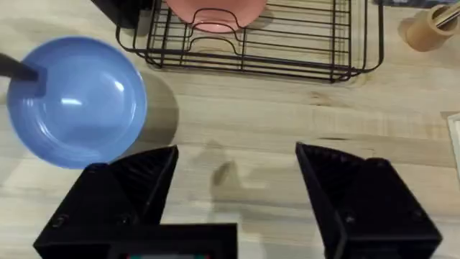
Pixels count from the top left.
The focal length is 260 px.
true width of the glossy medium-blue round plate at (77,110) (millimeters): 150
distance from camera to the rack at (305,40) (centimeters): 49.7
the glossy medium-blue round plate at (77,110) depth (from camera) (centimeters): 36.7
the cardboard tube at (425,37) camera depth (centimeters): 45.9
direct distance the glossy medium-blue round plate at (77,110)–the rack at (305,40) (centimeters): 40.3
